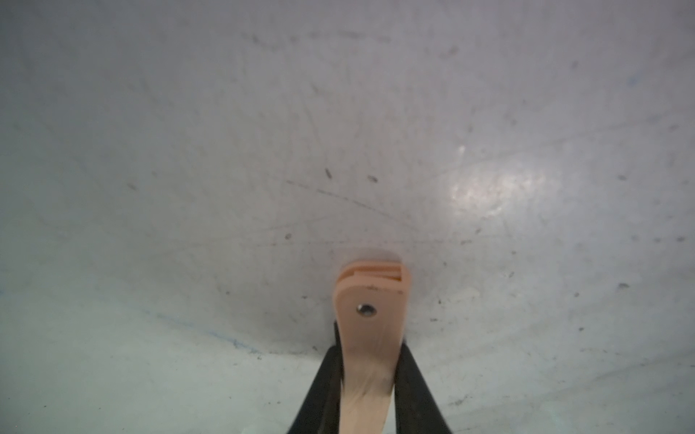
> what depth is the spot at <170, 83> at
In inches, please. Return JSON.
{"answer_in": 1.8}
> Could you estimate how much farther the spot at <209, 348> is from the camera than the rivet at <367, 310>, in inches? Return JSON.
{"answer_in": 0.8}
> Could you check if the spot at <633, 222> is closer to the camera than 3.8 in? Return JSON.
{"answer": true}
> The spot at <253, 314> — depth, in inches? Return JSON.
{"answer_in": 3.2}
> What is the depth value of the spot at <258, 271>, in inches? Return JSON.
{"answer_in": 2.8}
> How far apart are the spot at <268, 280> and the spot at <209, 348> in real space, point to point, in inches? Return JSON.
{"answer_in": 1.8}
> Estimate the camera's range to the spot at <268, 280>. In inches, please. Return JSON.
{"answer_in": 2.9}
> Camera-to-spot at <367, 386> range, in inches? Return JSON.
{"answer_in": 3.4}
